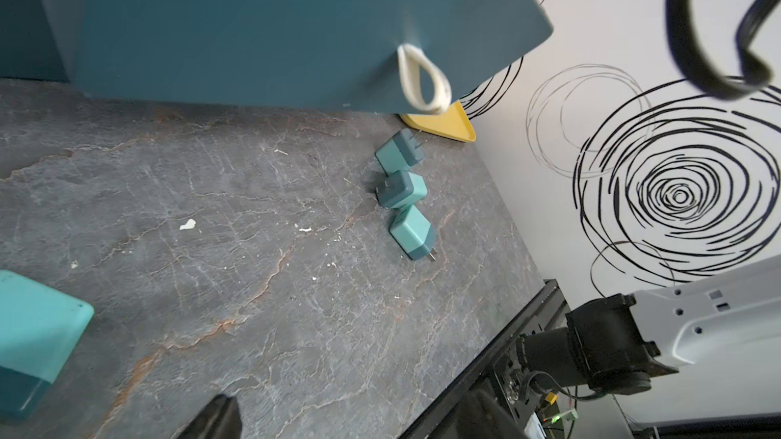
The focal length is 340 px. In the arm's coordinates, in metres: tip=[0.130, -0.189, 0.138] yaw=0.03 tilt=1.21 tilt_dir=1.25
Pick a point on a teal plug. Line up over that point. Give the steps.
Teal plug: pixel (414, 233)
Going straight down, the gripper lands at: (175, 434)
Gap right in the image ≈ 0.192 m
Gap up in the image ≈ 0.179 m
Image right, in the arm's axes = (cos(yaw), sin(yaw)) = (cos(0.03), sin(0.03)) = (1.000, 0.030)
Image up, in the arm's axes = (-sin(yaw), cos(yaw)) = (-0.030, 1.000)
Move = gap right × image right + gap up × image up = 0.192 × (1.000, 0.030) + 0.179 × (-0.030, 1.000) = (0.187, 0.185) m
Goal = tip + move = (0.130, -0.189) + (0.187, 0.185) = (0.317, -0.004) m
Length of the move = √(0.187² + 0.185²) = 0.263 m
Lined up before the move (within 0.02 m)? 0.263 ≥ 0.02, so no
